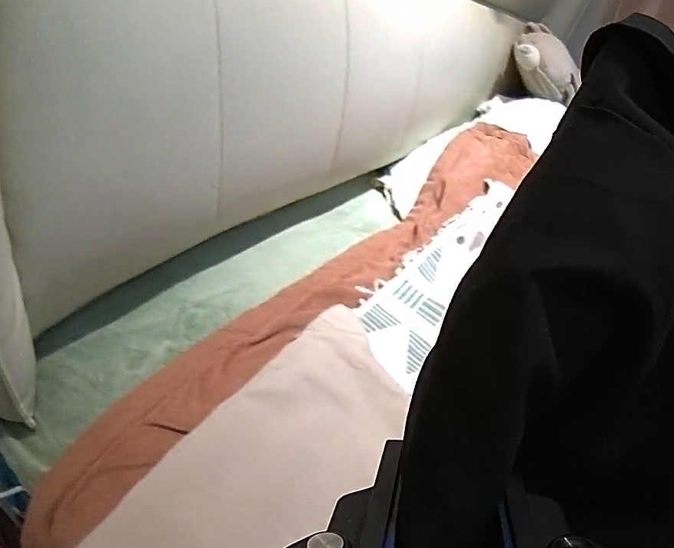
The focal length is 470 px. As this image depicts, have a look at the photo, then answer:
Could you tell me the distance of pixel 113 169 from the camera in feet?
1.217

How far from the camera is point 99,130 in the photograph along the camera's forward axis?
341 mm

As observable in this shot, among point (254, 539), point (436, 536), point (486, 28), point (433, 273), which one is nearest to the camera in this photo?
point (436, 536)

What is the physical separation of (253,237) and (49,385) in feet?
1.137

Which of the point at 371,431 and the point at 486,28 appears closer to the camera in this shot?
the point at 371,431

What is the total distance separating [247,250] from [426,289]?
263 millimetres

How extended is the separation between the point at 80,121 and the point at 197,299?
10.53 inches

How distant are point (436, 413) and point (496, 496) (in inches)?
0.87

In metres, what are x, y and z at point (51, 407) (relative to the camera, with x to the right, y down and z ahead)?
(-0.278, 0.112, 0.377)

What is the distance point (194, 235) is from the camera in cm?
51.5

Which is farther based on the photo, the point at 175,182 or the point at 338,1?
the point at 338,1

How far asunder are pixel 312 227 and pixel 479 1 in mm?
640

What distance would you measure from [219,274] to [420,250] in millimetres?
313

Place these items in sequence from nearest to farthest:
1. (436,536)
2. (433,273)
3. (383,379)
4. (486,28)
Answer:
(436,536)
(383,379)
(433,273)
(486,28)

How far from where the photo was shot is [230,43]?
0.409 m

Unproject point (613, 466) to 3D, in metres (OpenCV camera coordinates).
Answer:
(0.089, 0.063, 0.125)

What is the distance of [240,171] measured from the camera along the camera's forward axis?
508mm

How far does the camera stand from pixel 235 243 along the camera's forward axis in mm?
634

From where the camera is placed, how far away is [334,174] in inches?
27.69

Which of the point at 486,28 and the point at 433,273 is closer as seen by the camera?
the point at 433,273

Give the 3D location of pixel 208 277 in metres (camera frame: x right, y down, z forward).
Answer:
(-0.160, 0.001, 0.572)

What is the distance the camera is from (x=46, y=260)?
1.157 feet

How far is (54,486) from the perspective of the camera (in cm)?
31.9
